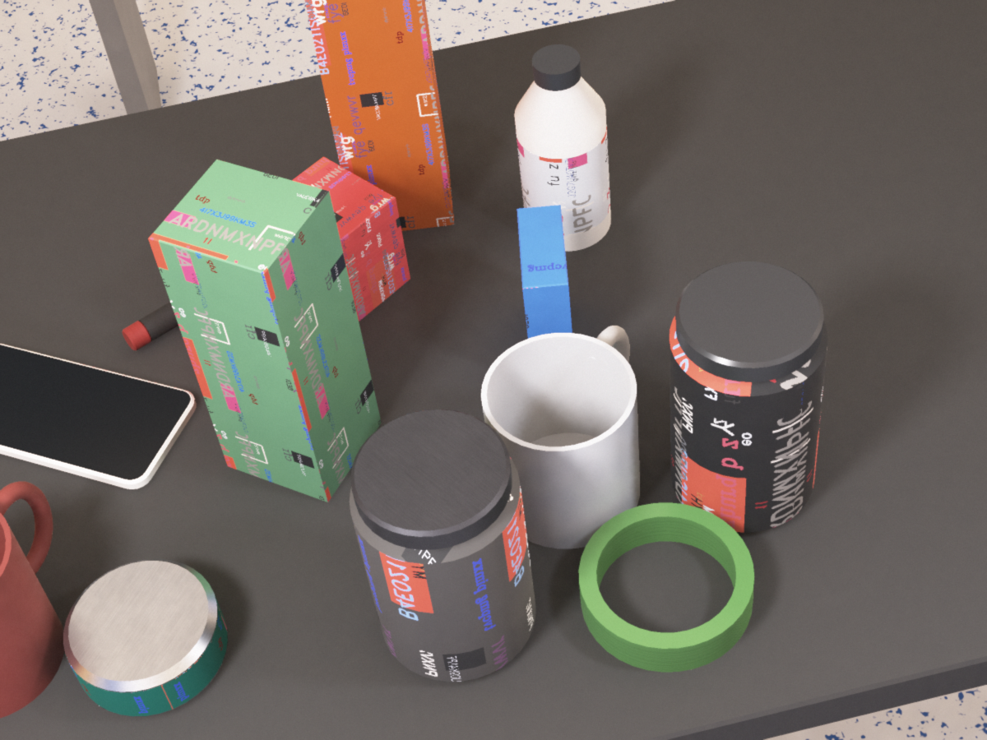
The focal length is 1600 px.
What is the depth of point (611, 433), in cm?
85.7
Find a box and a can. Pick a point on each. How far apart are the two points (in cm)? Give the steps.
Box: at (544, 270), depth ≈ 94.7 cm
Can: at (145, 637), depth ≈ 86.5 cm
Offset across the image ≈ 29.7 cm
Depth offset = 94.7 - 86.5 = 8.2 cm
Distance = √(offset across the image² + depth offset²) = √(29.7² + 8.2²) = 30.8 cm
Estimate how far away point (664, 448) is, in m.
0.96
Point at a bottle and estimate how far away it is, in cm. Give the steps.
Location: (564, 146)
Edge pixels: (518, 150), (607, 145)
Span in pixels = √((607 - 518)² + (150 - 145)²) = 89 px
Actual span ≈ 5.7 cm
Distance = focal length · actual span / span in pixels = 1600 · 5.7 / 89 = 102.5 cm
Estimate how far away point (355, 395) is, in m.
0.95
